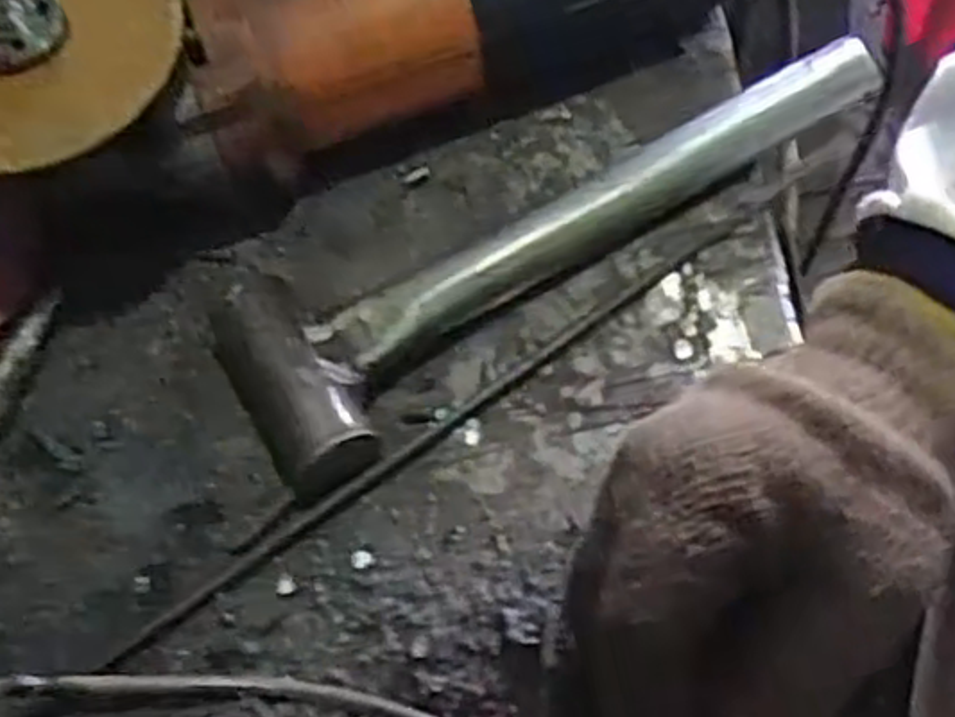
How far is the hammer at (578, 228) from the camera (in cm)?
41.2
